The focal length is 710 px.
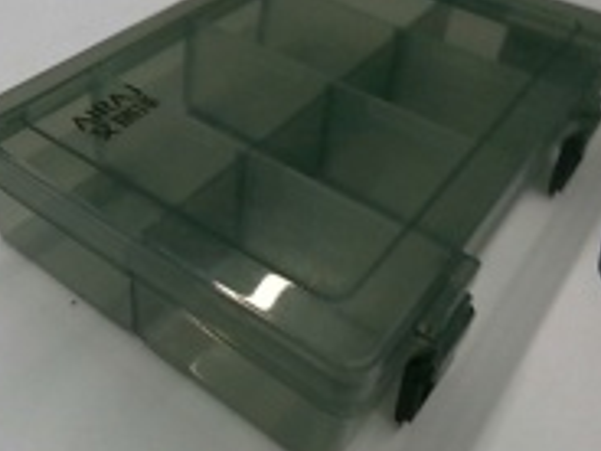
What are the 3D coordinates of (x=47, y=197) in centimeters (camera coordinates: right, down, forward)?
(-6.7, -0.7, 18.1)

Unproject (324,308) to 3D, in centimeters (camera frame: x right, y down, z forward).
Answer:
(0.5, 1.8, 15.7)

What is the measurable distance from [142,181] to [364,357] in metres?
0.07

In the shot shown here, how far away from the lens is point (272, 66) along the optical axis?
0.801 feet

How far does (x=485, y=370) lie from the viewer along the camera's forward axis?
0.21m

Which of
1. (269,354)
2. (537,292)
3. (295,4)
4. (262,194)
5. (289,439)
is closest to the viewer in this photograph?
(269,354)

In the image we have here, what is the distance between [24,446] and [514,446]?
0.12 m

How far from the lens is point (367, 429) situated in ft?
0.63

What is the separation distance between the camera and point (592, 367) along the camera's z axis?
0.22m

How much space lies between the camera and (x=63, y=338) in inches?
7.84

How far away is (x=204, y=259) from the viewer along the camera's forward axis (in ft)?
0.54

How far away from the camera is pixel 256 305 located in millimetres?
159

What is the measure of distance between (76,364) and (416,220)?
0.10 meters

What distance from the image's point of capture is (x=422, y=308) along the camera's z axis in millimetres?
168

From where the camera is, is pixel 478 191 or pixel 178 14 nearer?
pixel 478 191

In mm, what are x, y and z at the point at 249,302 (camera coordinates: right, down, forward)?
(-12, 17, 158)

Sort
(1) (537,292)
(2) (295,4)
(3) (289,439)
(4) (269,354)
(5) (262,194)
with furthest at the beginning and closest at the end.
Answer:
(2) (295,4), (1) (537,292), (5) (262,194), (3) (289,439), (4) (269,354)

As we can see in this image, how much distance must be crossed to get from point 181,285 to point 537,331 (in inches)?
4.56

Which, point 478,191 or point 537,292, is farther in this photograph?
point 537,292

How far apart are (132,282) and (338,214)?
0.190ft

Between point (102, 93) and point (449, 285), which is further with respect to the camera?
point (102, 93)

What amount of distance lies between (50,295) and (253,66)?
0.344 feet

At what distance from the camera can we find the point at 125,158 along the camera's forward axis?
0.19 m
